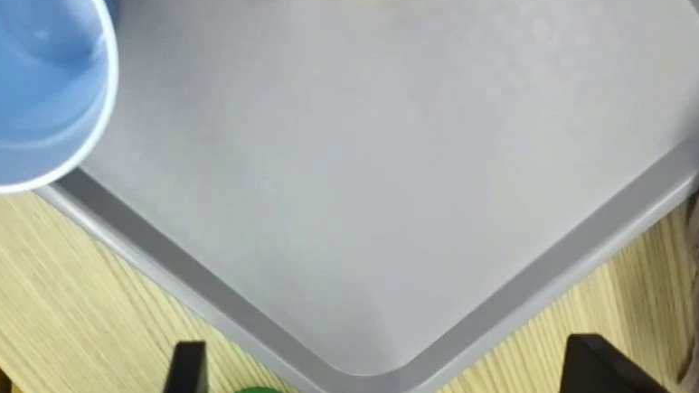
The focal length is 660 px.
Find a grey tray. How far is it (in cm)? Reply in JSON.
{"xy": [401, 180], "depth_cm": 35.7}
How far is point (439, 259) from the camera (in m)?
0.38
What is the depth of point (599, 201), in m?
0.37
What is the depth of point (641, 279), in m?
0.40
